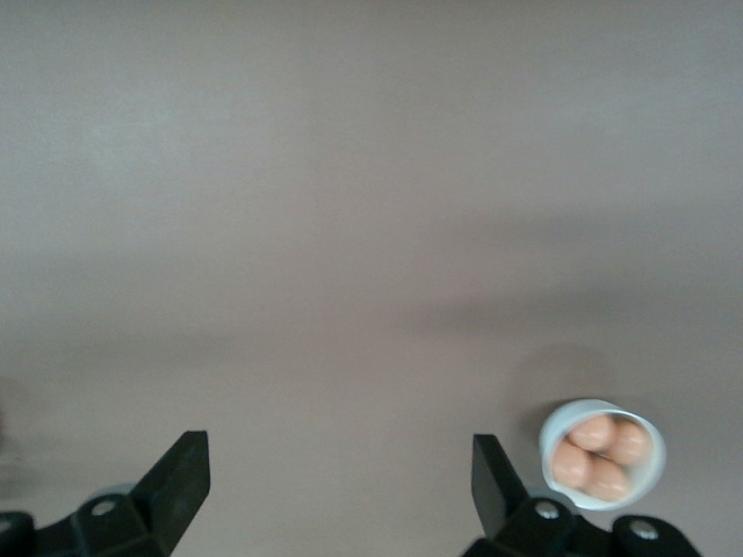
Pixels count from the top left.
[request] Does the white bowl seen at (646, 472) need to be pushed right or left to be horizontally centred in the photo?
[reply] Left
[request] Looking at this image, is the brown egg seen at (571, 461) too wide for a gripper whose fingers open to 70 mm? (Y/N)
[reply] N
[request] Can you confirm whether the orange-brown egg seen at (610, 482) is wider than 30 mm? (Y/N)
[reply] Y
